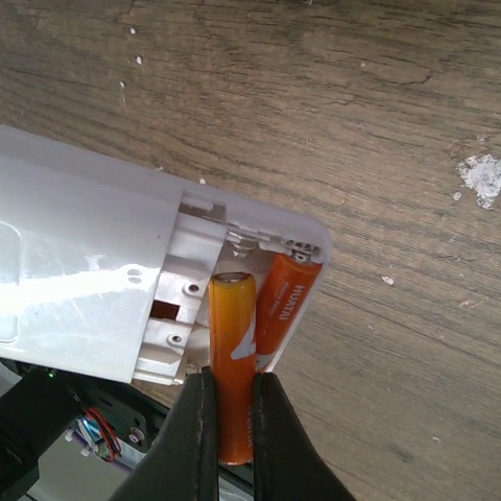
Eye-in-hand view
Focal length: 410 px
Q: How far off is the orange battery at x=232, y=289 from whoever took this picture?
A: 3.2 in
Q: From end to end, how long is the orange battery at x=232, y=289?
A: 1.7 in
